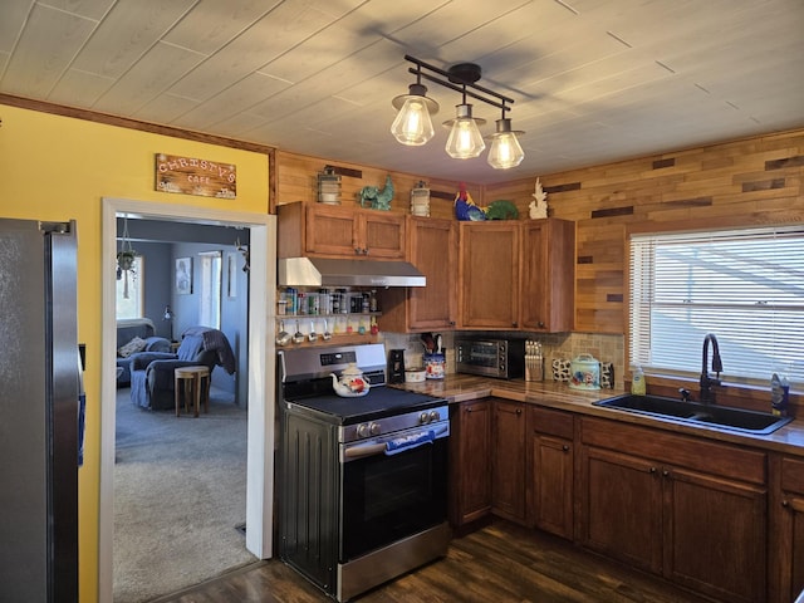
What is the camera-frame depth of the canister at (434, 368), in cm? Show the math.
Opposite edges: (434, 353), (434, 380)
Physical size parallel to the image plane ≈ 19.7 cm
Apparent size = 380 − 353 = 27 px
Focal length ≈ 530 px
Depth = focal length × physical size / apparent size = 530 × 19.7 / 27 = 386.7 cm
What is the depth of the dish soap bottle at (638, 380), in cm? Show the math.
Opposite edges: (638, 365), (638, 395)
Physical size parallel to the image plane ≈ 18.9 cm
Apparent size = 395 − 365 = 30 px
Depth = focal length × physical size / apparent size = 530 × 18.9 / 30 = 333.9 cm
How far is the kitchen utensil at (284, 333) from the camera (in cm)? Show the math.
Opposite edges: (283, 320), (279, 346)
Physical size parallel to the image plane ≈ 16.2 cm
Apparent size = √((283 − 279)² + (346 − 320)²) = 26 px
Depth = focal length × physical size / apparent size = 530 × 16.2 / 26 = 330.2 cm
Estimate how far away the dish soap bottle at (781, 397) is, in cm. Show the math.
Opposite edges: (780, 374), (780, 416)
Physical size parallel to the image plane ≈ 22.5 cm
Apparent size = 416 − 374 = 42 px
Depth = focal length × physical size / apparent size = 530 × 22.5 / 42 = 283.9 cm
